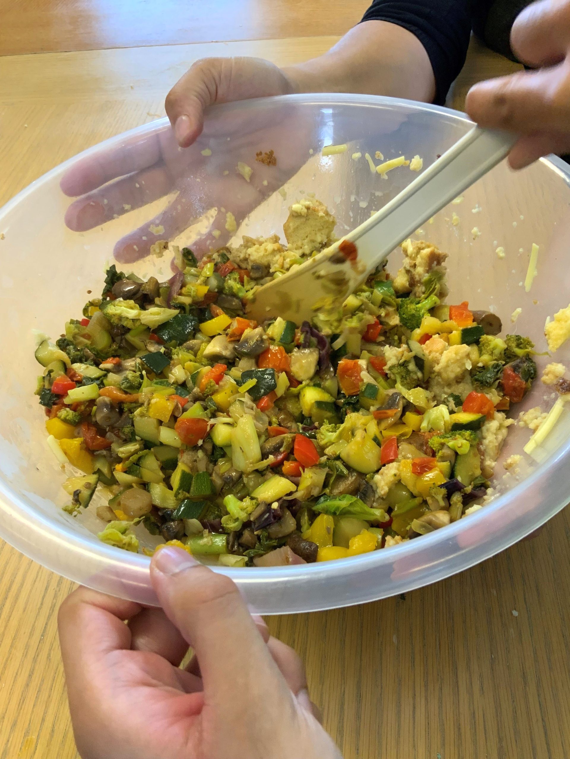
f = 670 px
distance camera to the cream colored spatula (cm):
32.0
